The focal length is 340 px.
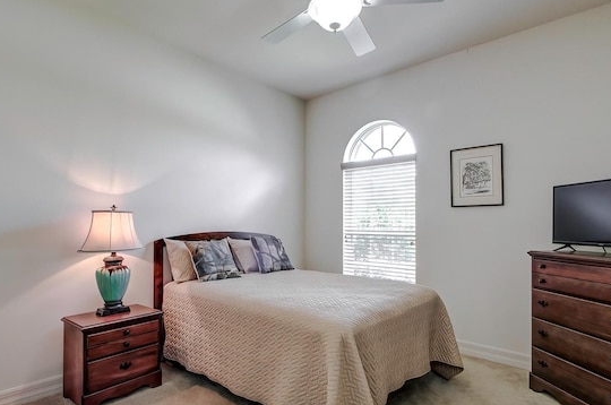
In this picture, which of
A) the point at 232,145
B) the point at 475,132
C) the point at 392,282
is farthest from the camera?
the point at 232,145

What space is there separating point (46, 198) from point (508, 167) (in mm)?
3780

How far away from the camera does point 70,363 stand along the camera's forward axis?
2.29 metres

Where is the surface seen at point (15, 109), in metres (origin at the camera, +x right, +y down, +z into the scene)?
(-2.02, -0.65, 2.40)

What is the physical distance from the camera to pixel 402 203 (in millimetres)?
3775

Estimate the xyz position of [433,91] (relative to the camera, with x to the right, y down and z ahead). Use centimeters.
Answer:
(134, -116, 351)

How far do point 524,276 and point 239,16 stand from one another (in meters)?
3.27

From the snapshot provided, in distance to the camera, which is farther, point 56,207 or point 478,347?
point 478,347

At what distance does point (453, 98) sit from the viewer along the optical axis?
11.1ft

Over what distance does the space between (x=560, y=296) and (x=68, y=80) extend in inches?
155

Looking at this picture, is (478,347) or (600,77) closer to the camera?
(600,77)

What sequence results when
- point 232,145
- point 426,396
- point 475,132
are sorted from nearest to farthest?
point 426,396 → point 475,132 → point 232,145

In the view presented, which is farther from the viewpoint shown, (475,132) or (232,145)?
(232,145)

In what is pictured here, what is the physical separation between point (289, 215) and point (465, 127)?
232 cm

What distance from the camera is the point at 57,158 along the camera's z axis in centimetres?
255

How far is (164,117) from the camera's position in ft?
10.6

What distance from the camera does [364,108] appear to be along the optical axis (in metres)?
4.08

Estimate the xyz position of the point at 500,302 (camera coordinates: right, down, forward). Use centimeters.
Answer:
(178, 91, 300)

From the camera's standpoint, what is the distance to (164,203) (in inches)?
125

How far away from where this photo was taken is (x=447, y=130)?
3.41 meters

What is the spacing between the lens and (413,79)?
3.65 m

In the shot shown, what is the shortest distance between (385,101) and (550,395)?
121 inches

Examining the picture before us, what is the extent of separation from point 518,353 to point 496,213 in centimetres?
124
